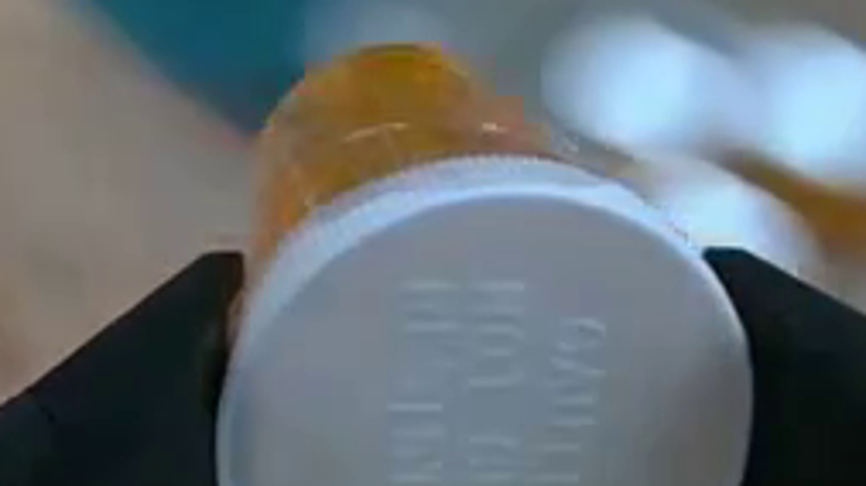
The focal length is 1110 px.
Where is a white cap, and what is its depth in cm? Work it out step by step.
Location: (491, 385)
Edge pixels: (220, 415), (751, 415)
Span in pixels = 751 − 220 = 531 px
Physical span ≈ 4.2 cm
Distance from the camera = focal length × physical span ÷ span in pixels = 1110 × 4.2 ÷ 531 = 8.8 cm
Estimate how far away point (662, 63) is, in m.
0.366
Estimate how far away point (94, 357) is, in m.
0.082
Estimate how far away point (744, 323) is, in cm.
9.0
